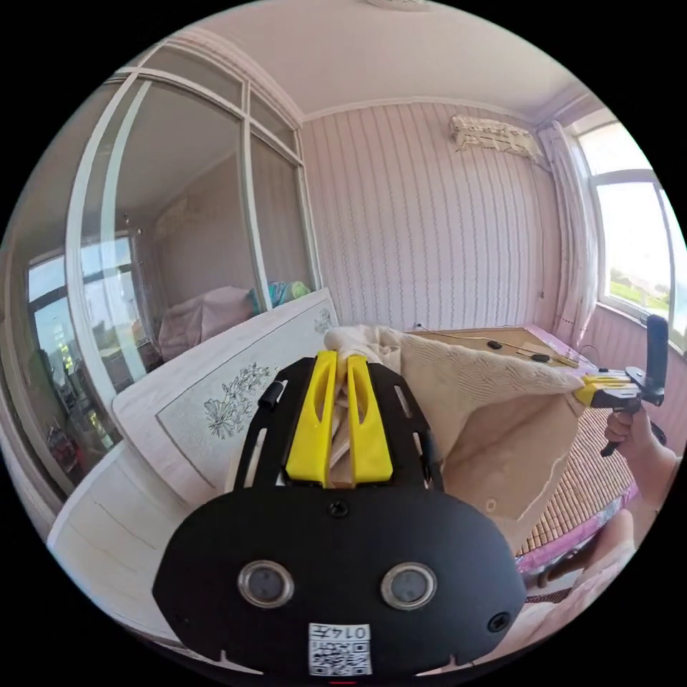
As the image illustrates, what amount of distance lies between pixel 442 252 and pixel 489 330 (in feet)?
3.29

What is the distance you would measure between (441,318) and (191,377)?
87.39 inches

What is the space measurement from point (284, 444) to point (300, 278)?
6.777 feet

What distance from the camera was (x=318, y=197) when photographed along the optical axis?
5.551ft

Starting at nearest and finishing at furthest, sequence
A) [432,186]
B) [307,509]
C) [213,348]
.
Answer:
[307,509]
[213,348]
[432,186]

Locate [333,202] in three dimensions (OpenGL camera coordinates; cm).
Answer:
(-12.4, 147.8, -170.1)

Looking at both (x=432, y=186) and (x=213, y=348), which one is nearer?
(x=213, y=348)

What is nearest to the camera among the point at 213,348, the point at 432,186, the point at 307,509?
the point at 307,509

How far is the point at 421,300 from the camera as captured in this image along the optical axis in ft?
6.60

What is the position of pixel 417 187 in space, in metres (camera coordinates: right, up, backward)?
(0.703, 1.584, -1.519)

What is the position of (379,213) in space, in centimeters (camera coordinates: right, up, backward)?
(33.3, 133.3, -169.6)

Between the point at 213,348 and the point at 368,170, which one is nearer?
the point at 213,348

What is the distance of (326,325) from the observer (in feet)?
6.04

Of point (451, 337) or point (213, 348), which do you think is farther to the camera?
point (451, 337)

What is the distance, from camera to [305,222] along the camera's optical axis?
1726mm

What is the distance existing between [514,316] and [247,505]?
110.08 inches

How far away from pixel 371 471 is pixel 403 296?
7.011 feet

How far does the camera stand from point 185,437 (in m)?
0.49

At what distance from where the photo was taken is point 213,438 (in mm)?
599

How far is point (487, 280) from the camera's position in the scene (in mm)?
1785

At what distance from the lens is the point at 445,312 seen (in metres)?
2.02

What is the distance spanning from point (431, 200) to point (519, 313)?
1.65 metres

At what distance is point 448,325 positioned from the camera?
2080 millimetres
